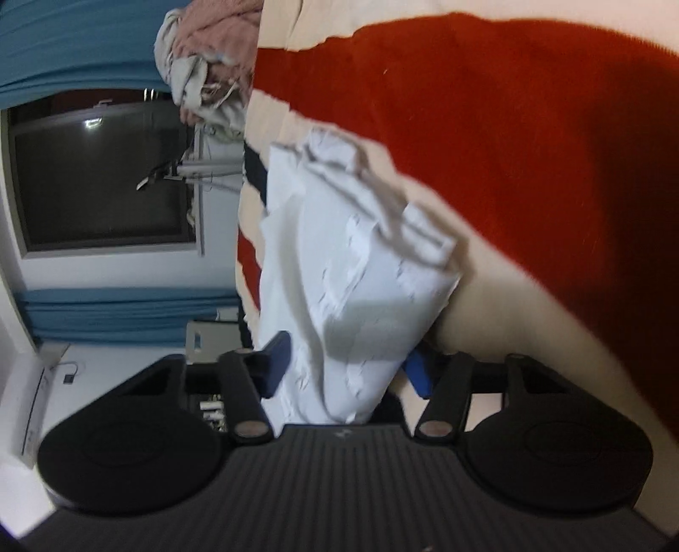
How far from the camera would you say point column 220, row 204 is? Close to 174.6 centimeters.
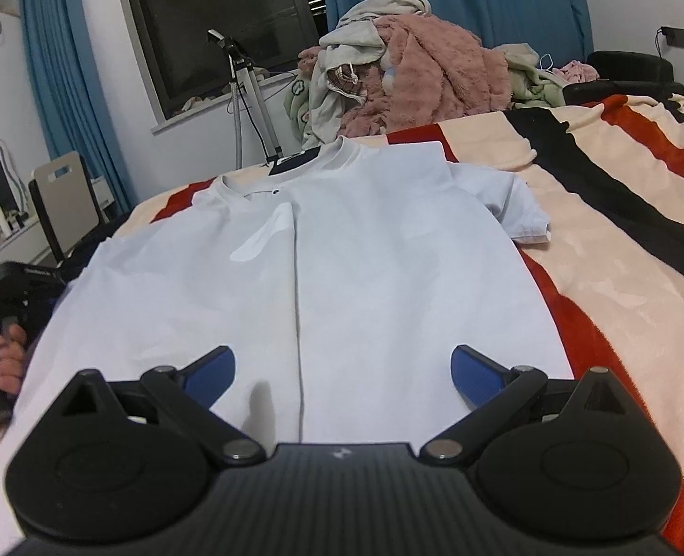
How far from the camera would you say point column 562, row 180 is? Close to 33.4 centimeters.
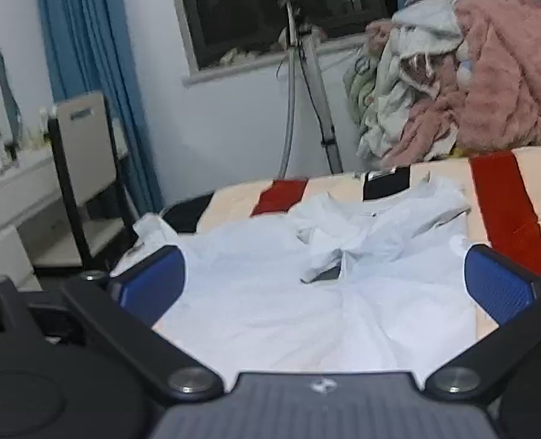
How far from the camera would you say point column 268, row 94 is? Close to 192.8 centimeters.
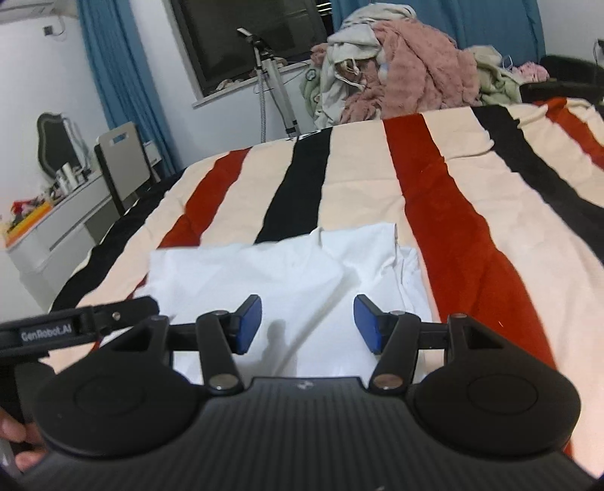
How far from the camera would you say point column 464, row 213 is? Close to 28.7 centimeters.
